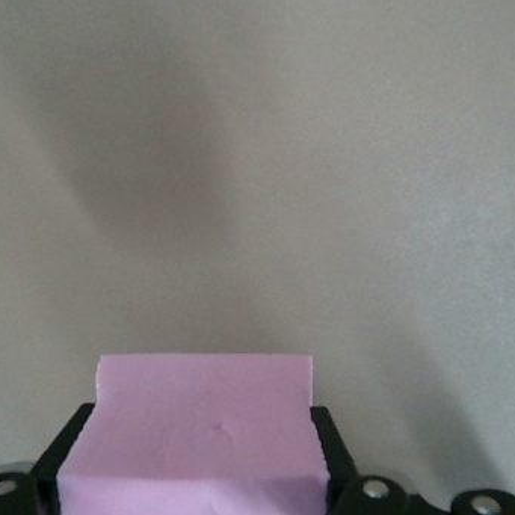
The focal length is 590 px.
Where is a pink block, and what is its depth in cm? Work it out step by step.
Location: (194, 476)
Edges: (59, 471), (326, 471)
Span in the image = 326 - 59 = 267 px
Actual span ≈ 5.6 cm
Depth = focal length * actual span / span in the image = 590 * 5.6 / 267 = 12.4 cm
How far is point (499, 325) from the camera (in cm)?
29.5
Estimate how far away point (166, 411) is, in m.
0.14
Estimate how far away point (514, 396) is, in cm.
30.9
